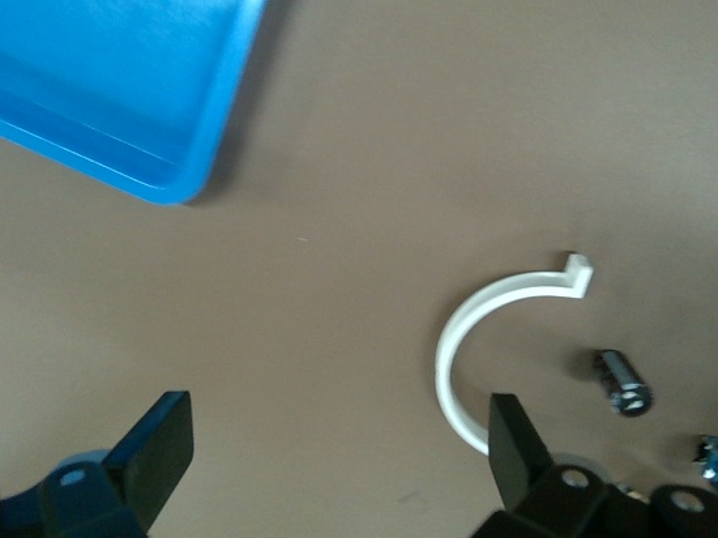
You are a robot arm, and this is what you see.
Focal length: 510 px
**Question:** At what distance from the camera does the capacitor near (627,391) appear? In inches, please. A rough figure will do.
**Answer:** Around 14 in.

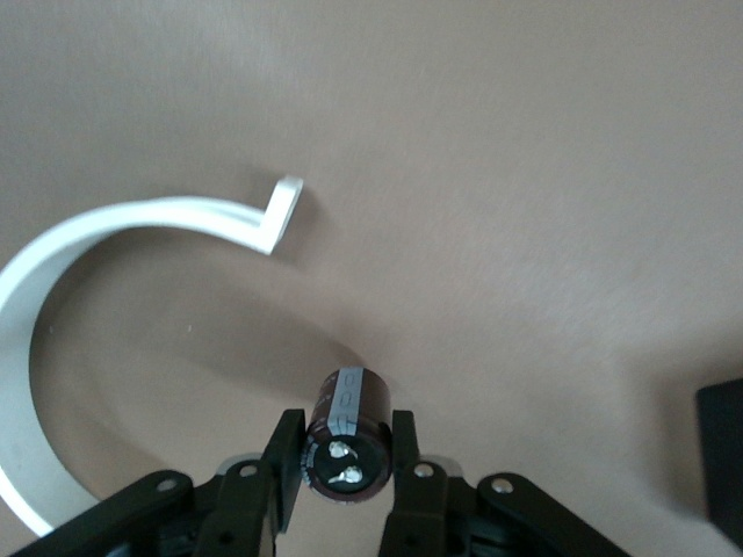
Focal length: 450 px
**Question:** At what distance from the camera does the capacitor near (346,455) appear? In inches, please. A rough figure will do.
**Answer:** Around 5 in.

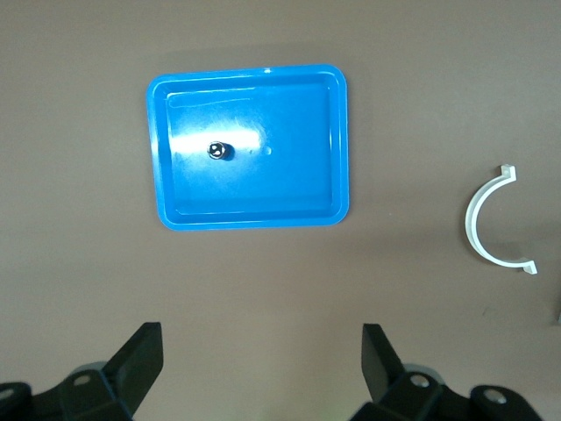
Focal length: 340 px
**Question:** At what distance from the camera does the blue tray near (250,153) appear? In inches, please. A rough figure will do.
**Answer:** Around 24 in.

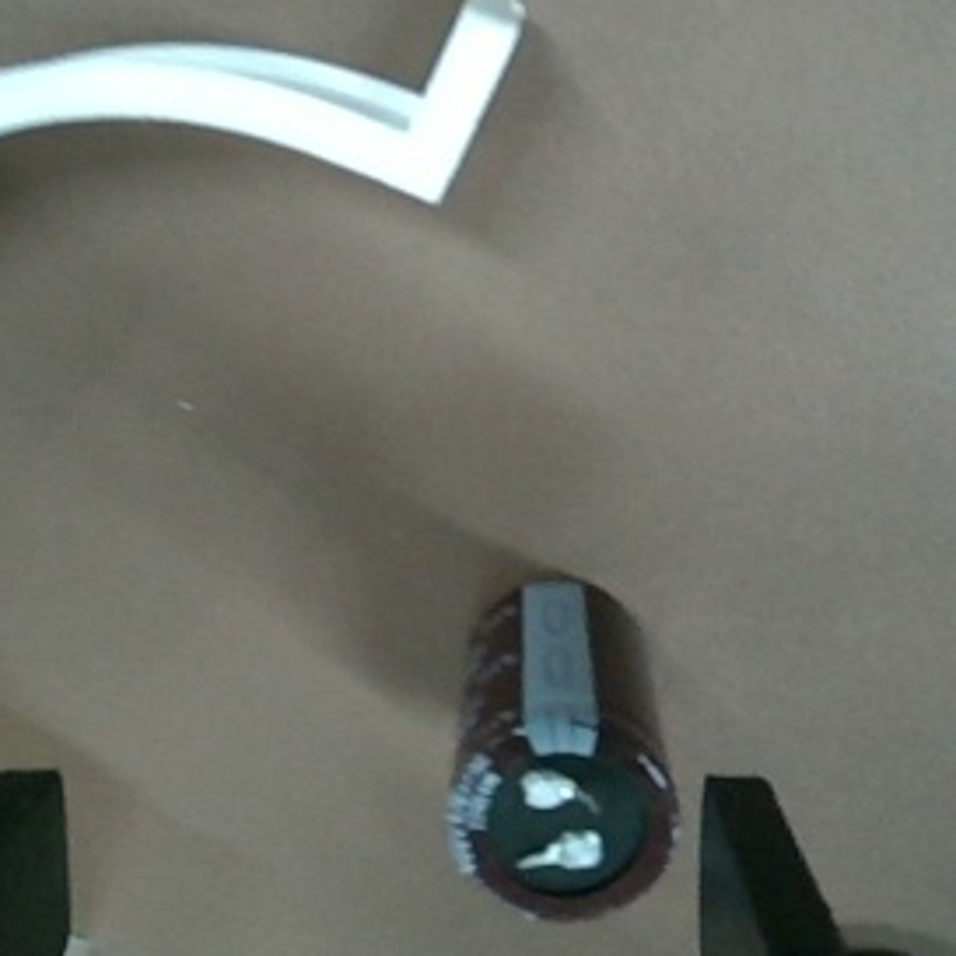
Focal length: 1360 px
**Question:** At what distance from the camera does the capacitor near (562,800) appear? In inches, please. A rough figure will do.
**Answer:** Around 6 in.

